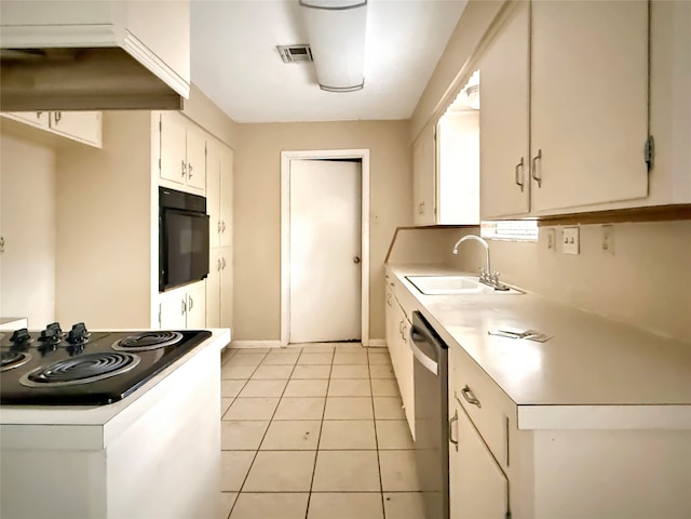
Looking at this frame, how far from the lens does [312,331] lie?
14.7 feet

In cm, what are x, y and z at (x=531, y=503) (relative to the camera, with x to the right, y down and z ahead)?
(36, 47, 76)

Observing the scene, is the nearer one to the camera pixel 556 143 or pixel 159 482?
pixel 159 482

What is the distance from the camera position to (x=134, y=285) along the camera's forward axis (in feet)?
8.50

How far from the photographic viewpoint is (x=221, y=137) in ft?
12.5

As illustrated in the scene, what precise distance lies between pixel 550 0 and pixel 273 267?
358 cm

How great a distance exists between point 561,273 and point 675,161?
40.3 inches

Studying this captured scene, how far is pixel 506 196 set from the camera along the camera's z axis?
162 cm

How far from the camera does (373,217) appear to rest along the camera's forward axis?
169 inches

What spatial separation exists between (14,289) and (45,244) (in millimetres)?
366

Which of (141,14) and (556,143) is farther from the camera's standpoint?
(556,143)

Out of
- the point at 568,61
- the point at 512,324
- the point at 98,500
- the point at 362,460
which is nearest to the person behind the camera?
the point at 98,500

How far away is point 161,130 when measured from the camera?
2.74 metres

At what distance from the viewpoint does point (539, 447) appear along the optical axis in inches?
30.0

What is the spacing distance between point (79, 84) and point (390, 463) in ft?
7.13

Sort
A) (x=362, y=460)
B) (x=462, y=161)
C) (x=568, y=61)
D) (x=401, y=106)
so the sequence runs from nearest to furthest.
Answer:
(x=568, y=61) < (x=362, y=460) < (x=462, y=161) < (x=401, y=106)

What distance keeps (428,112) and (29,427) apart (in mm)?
3137

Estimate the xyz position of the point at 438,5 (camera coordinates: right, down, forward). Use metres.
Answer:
(0.51, -1.38, 2.15)

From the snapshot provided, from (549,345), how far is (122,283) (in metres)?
2.52

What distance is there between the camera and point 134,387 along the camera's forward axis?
85 centimetres

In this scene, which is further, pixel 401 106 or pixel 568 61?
pixel 401 106

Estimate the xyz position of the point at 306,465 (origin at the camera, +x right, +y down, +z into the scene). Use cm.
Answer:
(-21, 110, 211)

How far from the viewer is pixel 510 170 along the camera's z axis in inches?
62.6
